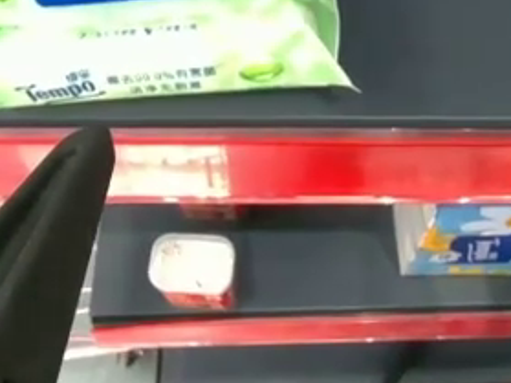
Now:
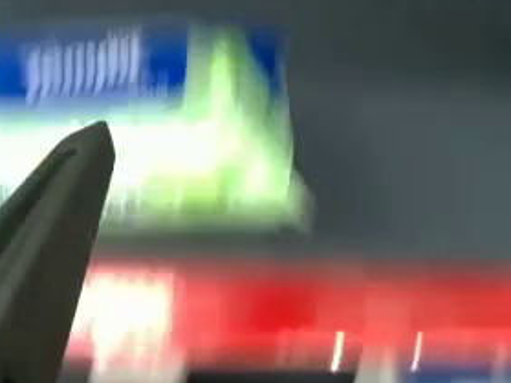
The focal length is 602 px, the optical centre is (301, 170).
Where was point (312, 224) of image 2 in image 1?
[360, 84]
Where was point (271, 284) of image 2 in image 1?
[320, 147]
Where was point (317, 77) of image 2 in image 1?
out of view
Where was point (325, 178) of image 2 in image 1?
[371, 39]
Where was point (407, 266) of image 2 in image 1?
[443, 128]
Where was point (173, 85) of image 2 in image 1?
out of view
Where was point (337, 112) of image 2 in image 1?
out of view
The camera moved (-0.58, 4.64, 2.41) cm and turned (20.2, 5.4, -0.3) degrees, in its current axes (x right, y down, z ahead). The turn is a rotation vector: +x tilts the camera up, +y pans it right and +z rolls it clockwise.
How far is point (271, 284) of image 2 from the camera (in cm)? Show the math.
In image 1: (320, 147)
Lens distortion: small
Corrected for the turn = (320, 147) rotated by (-20.2, -5.4, 0.3) degrees = (262, 366)
Shift in y = 366 - 284 = 82 px
Pixels from centre = 366 - 170 = 196 px
Depth = (focal length · move down - pixels from centre · move ahead) / shift = (602 · 4.64 - 196 · 2.41) / 82 = (2793.28 - 472.36) / 82 = 2320.92 / 82 = 28.3 cm
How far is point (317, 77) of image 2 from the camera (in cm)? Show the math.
In image 1: out of view, so can't triangulate
Depth by eye ≈ 41.8 cm
